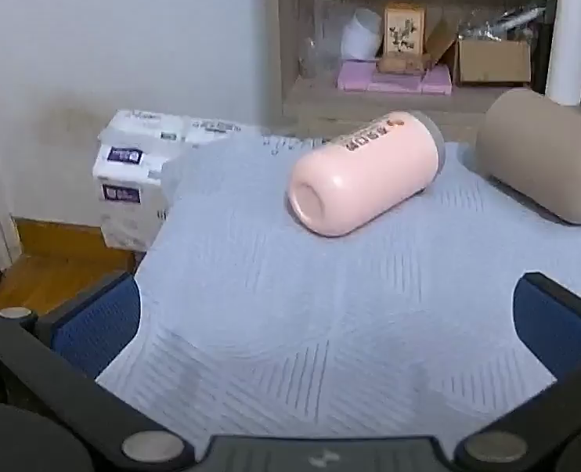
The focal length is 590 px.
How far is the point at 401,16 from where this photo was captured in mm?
891

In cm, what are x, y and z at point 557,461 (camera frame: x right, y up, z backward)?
(3.0, -2.7, -5.9)

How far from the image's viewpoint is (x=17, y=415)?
0.07 m

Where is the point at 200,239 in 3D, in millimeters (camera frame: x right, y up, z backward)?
(-62, -3, -399)

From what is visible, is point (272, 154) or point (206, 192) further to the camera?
point (272, 154)

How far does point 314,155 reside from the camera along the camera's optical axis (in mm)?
379

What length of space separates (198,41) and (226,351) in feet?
3.17

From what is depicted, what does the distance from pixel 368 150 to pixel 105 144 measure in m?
0.73

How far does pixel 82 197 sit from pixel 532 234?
1.26 meters

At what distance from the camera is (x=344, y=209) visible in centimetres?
37.6

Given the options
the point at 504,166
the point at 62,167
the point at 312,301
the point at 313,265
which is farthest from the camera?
the point at 62,167

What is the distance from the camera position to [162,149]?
0.99m

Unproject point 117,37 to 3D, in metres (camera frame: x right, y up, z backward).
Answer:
(-0.380, 0.416, -1.171)

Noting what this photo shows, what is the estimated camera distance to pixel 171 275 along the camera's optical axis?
0.37 meters

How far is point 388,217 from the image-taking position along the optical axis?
418 millimetres

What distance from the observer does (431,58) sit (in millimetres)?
875

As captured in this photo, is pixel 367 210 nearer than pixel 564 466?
No

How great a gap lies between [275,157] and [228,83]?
0.75 meters

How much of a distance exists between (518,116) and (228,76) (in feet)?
2.85

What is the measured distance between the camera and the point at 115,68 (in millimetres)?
1214

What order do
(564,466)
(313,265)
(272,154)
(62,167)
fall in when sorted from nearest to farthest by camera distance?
(564,466), (313,265), (272,154), (62,167)

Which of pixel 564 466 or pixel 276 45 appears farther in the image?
pixel 276 45

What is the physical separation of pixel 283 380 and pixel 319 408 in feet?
0.09
